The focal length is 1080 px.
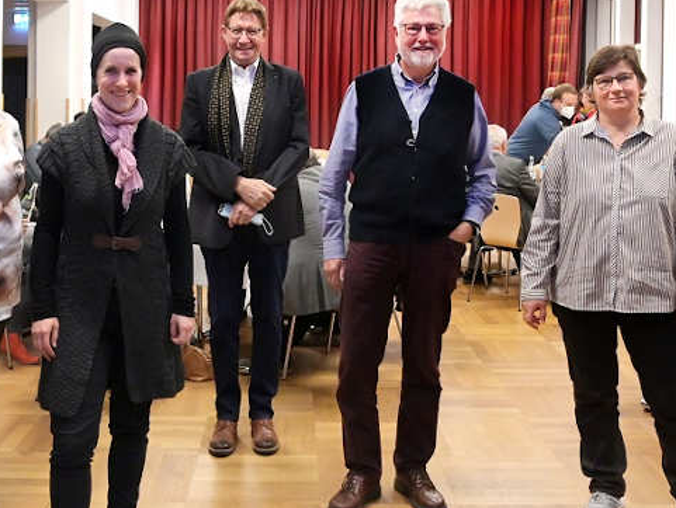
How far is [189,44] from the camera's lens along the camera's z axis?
13.3 meters

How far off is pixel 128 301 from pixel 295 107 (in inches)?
66.4

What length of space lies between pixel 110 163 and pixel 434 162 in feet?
3.65

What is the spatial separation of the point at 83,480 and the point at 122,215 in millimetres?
643

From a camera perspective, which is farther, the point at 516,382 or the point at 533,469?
the point at 516,382

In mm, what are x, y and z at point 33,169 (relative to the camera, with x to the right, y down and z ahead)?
(-1389, -388, 4861)

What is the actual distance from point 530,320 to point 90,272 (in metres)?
1.37

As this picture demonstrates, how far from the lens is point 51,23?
9.80 m

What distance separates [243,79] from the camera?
398 cm

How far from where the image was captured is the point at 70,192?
248cm

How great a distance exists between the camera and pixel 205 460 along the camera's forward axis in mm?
3935

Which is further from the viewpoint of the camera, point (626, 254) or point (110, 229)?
point (626, 254)

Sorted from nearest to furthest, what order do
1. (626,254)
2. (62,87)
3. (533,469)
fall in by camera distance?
(626,254), (533,469), (62,87)

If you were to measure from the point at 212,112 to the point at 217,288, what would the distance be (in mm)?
654

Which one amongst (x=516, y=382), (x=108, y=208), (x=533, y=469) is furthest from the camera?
(x=516, y=382)

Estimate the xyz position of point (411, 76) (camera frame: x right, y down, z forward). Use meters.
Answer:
(0.23, -0.55, 3.33)

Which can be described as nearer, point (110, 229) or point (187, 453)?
point (110, 229)

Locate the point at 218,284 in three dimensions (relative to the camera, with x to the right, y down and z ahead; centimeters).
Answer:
(-45, 11, 401)

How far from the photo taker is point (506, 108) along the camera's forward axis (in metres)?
13.3

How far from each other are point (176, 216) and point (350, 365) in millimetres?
983

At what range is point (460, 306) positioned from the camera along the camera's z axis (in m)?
7.71

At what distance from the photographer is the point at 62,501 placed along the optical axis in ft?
8.41

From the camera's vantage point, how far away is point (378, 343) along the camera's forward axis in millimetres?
3416
